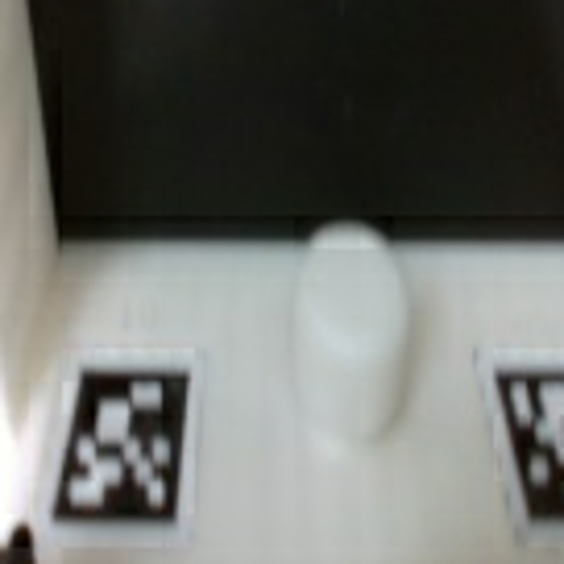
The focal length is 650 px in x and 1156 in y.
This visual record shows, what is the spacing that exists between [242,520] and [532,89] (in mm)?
71

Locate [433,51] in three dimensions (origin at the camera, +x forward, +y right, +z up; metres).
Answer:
(0.121, 0.028, 0.024)

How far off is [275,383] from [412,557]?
0.097ft

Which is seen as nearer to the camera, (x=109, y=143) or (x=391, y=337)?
(x=391, y=337)

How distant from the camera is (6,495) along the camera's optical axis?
11.1cm

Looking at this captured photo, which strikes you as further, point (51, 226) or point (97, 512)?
point (51, 226)

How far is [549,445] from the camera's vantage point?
0.378ft

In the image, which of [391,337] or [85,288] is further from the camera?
[85,288]

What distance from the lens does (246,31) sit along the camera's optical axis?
11.9cm

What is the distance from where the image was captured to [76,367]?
0.120 meters

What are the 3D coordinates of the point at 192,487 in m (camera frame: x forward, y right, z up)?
(0.110, -0.015, -0.019)

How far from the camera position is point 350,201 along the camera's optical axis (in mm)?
133

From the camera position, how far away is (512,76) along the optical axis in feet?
0.406

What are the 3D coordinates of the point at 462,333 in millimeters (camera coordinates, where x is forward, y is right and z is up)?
(126, 34, -6)

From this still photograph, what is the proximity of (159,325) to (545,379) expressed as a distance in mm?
72

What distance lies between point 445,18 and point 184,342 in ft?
0.193

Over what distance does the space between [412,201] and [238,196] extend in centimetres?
3.5

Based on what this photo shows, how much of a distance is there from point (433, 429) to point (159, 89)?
6.1 centimetres

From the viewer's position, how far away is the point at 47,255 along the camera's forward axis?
128 mm

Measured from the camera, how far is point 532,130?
0.128 m

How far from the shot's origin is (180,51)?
0.394 feet
